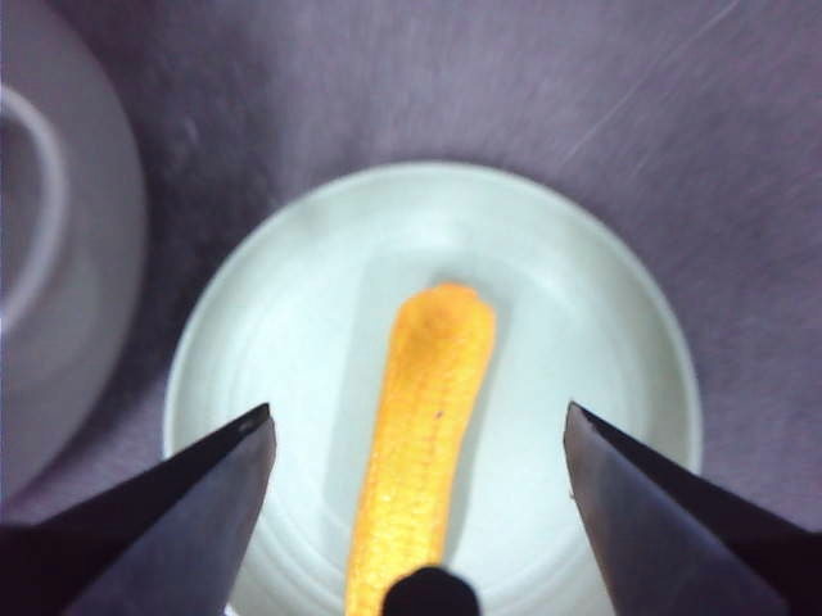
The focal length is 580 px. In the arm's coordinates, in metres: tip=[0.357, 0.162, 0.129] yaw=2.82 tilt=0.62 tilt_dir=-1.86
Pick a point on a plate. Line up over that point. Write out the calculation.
Plate: at (289, 326)
Going straight down, the gripper lands at: (422, 429)
Offset right in the image ~ -0.058 m
Offset up in the image ~ 0.043 m
Image right, in the arm's axes = (cos(yaw), sin(yaw)) = (cos(2.82), sin(2.82)) = (-0.949, 0.316)
Image up, in the arm's axes = (-sin(yaw), cos(yaw)) = (-0.316, -0.949)
Move = offset right * image right + offset up * image up = -0.058 * (-0.949, 0.316) + 0.043 * (-0.316, -0.949) = (0.041, -0.059) m
Target = tip + move = (0.357, 0.162) + (0.041, -0.059) = (0.398, 0.103) m
Distance to move = sqrt(0.041**2 + (-0.059)**2) = 0.072 m
Lined up already (within 0.02 m)? 0.072 >= 0.02, so no
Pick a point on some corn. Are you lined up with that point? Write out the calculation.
Corn: at (443, 326)
Going straight down, the gripper lands at: (422, 429)
Offset right in the image ~ 0.008 m
Offset up in the image ~ 0.036 m
Image right, in the arm's axes = (cos(yaw), sin(yaw)) = (cos(2.82), sin(2.82)) = (-0.949, 0.316)
Image up, in the arm's axes = (-sin(yaw), cos(yaw)) = (-0.316, -0.949)
Move = offset right * image right + offset up * image up = 0.008 * (-0.949, 0.316) + 0.036 * (-0.316, -0.949) = (-0.019, -0.032) m
Target = tip + move = (0.357, 0.162) + (-0.019, -0.032) = (0.338, 0.130) m
Distance to move = sqrt((-0.019)**2 + (-0.032)**2) = 0.037 m
Lined up (within 0.02 m)? 0.037 >= 0.02, so no
